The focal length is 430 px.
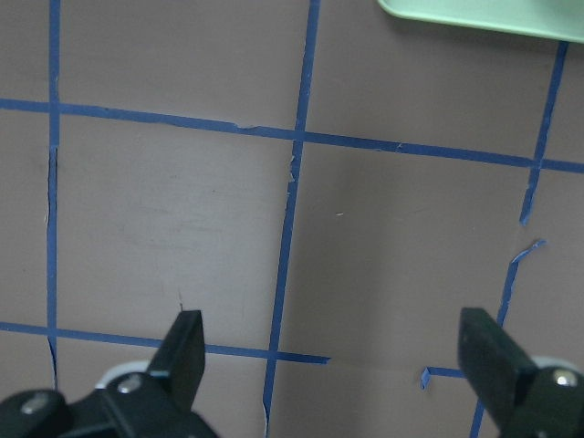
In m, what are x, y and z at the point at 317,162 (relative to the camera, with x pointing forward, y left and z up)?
(0.418, -0.017, 0.053)

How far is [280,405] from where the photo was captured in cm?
47.2

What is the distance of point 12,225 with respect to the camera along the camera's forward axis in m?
0.427

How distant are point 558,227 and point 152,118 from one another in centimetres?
41.8

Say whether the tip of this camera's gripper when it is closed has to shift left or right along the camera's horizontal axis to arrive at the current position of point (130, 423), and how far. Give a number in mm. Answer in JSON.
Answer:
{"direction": "left", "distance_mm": 44}

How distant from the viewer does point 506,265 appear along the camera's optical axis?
0.441 m

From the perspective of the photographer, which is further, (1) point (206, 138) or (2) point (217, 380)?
(2) point (217, 380)

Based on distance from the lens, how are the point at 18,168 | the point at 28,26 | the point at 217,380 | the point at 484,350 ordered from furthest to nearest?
the point at 217,380, the point at 18,168, the point at 28,26, the point at 484,350

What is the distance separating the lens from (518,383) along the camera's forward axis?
0.107 meters

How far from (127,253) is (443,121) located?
0.339 m

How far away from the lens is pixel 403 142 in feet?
1.359

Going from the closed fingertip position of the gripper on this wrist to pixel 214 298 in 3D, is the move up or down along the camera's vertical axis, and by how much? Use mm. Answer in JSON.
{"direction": "down", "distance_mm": 46}

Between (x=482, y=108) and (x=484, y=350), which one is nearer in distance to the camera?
(x=484, y=350)

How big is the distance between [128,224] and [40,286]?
0.387 feet

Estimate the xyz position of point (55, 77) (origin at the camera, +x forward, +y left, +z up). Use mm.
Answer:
(399, 229, 132)

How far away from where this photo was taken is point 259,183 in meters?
0.421

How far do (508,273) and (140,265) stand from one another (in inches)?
14.97

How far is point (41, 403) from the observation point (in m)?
0.092

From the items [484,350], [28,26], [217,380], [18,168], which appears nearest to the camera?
[484,350]

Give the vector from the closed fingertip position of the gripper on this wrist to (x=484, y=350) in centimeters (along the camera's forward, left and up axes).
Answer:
(-3.5, -4.2, 0.0)

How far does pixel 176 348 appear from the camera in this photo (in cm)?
11.7

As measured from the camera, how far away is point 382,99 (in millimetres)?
406

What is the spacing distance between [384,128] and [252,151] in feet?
0.425

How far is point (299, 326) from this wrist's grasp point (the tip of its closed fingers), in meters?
0.303

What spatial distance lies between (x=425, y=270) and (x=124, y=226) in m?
0.309

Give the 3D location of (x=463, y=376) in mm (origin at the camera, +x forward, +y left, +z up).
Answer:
(466, -179, -174)
